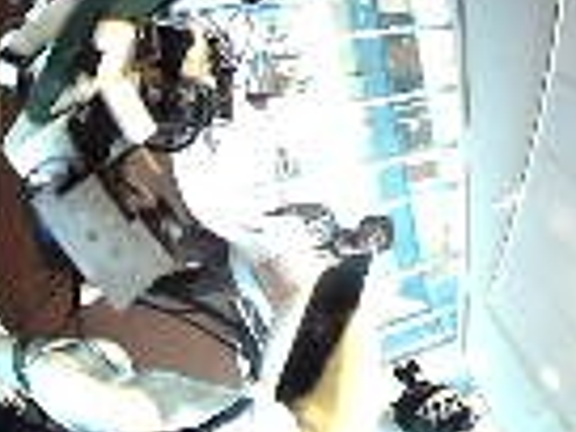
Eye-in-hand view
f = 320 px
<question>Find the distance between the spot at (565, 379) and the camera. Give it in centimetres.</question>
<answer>approx. 202.9 cm</answer>
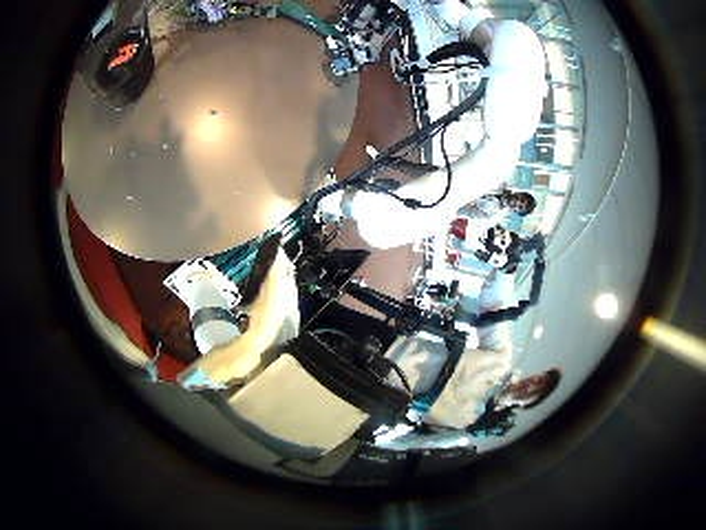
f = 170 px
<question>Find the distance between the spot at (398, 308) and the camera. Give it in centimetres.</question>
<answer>approx. 60.1 cm</answer>
